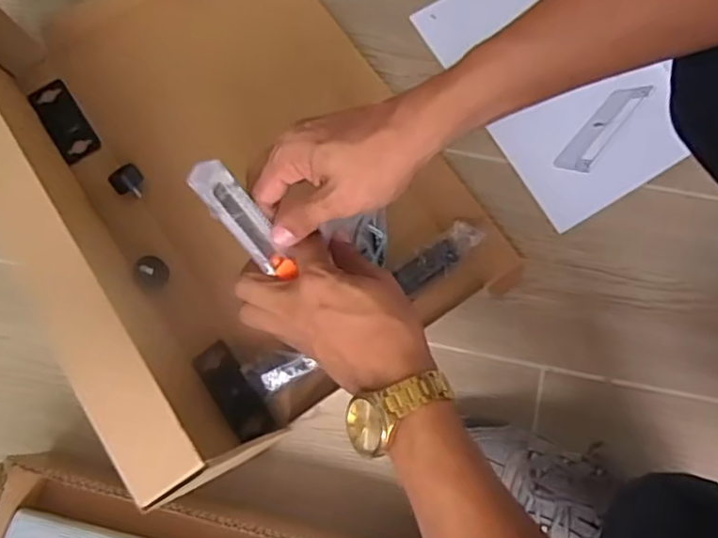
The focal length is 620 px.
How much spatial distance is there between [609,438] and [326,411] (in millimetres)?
263

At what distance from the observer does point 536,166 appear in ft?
2.084

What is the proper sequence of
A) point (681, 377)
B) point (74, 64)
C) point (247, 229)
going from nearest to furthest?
point (247, 229)
point (681, 377)
point (74, 64)

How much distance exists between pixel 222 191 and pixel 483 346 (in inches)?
12.34

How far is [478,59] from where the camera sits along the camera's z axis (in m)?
0.348

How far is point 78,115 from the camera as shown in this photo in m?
0.640

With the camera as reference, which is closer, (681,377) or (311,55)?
(681,377)

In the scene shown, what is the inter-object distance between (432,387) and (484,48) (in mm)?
198

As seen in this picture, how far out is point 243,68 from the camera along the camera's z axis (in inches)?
25.56

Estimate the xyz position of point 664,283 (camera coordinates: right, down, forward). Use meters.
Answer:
(0.299, 0.014, 0.613)

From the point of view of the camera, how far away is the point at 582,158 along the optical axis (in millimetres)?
633

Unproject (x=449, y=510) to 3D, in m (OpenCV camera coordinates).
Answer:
(0.048, 0.129, 0.333)

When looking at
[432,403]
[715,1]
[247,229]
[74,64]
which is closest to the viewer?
[715,1]

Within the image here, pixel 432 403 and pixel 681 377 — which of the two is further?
pixel 681 377

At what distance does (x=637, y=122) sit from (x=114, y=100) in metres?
0.534

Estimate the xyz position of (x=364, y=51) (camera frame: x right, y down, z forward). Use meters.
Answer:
(0.006, -0.231, 0.658)

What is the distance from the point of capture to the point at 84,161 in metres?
0.627

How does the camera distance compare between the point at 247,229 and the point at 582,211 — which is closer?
the point at 247,229

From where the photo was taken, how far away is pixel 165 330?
1.871ft

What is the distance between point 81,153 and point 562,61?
49.3 centimetres

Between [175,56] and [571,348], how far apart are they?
0.496 m

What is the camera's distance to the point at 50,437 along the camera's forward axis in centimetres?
56.9

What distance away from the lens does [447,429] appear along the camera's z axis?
1.170 feet
